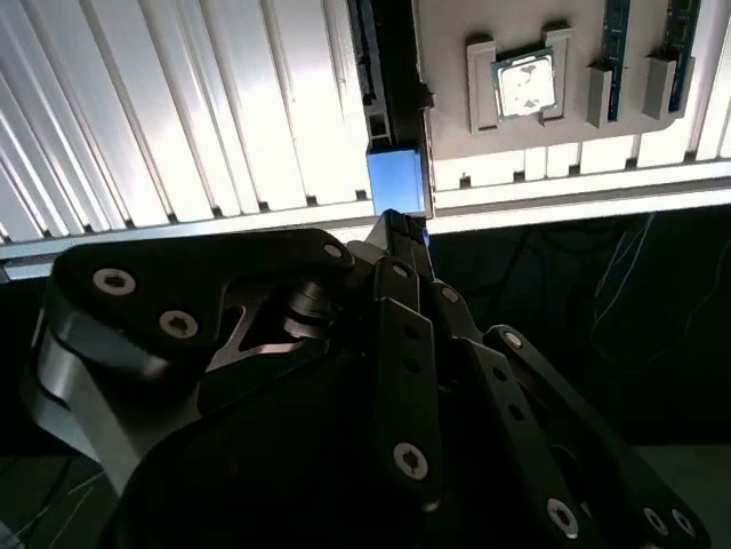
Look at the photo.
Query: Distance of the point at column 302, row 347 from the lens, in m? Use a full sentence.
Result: From the lens, the point at column 302, row 347 is about 0.110m away.
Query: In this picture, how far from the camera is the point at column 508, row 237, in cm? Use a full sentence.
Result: From the viewpoint of this photo, the point at column 508, row 237 is 127.0cm away.
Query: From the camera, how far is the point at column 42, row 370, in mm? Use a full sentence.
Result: Along the camera's viewing axis, the point at column 42, row 370 is 77mm out.
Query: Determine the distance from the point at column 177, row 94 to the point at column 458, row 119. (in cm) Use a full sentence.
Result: A string stretched from the point at column 177, row 94 to the point at column 458, row 119 would measure 20.0cm.
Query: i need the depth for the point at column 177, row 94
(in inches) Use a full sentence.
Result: From the lens, the point at column 177, row 94 is about 12.6in away.
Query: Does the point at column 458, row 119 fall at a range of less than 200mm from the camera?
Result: no
